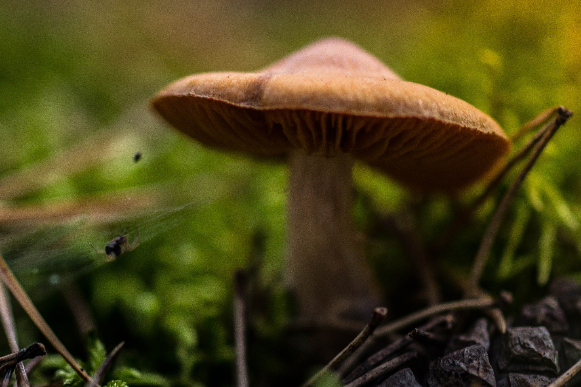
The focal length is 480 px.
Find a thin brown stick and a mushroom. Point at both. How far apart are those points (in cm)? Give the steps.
Thin brown stick: at (507, 200), depth: about 5.9 cm
Mushroom: at (328, 143), depth: about 5.2 cm
Gap in the image plane: about 2.3 cm
Depth gap = 5.9 - 5.2 = 0.7 cm
Straight-line distance = sqrt(gap in the image plane^2 + depth gap^2) = sqrt(2.3^2 + 0.7^2) = 2.4 cm
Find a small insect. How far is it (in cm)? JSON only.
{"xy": [118, 246], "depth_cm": 5.2}
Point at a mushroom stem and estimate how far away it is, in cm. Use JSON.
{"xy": [326, 239], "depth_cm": 6.5}
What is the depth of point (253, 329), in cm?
6.6
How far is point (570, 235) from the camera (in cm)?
6.9
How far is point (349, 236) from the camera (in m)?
0.066
